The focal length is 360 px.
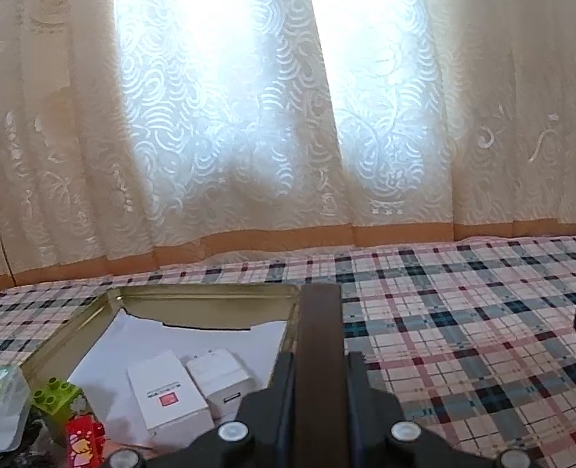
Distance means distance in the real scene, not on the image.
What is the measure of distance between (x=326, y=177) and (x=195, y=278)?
21.5 centimetres

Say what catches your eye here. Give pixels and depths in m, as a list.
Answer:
- plaid tablecloth (476,341): 0.259 m
- green brick (57,398): 0.180 m
- red brick (85,450): 0.147 m
- long dark brown bar (321,400): 0.092 m
- gold metal tin (212,291): 0.311 m

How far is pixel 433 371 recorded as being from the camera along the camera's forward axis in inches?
9.25

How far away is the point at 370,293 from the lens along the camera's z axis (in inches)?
14.44

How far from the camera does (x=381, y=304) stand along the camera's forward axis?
1.117 ft

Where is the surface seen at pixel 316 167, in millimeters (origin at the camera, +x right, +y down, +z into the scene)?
(35, -85, 451)

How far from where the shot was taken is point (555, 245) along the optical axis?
0.426m

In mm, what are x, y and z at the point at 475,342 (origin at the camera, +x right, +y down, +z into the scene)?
(156, 89, 259)

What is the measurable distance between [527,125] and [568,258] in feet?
0.646

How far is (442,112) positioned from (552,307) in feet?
0.902

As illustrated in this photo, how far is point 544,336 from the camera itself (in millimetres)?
244

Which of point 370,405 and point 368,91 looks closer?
point 370,405

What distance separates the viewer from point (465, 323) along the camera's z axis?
0.288 meters

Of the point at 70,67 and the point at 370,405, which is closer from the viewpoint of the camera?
the point at 370,405

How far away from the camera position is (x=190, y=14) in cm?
39.9

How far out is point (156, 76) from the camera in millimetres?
406

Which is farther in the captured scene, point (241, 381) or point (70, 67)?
point (70, 67)

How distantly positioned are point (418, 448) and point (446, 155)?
0.443m
